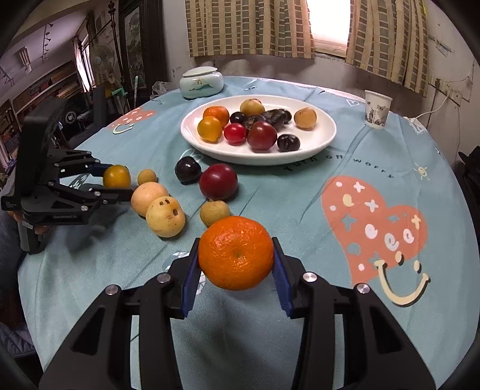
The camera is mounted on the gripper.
Question: Using a camera-centered coordinate system with x right, y down, z forward, where is the paper cup, in centimeters?
Answer: (30.4, -20.1, 27.7)

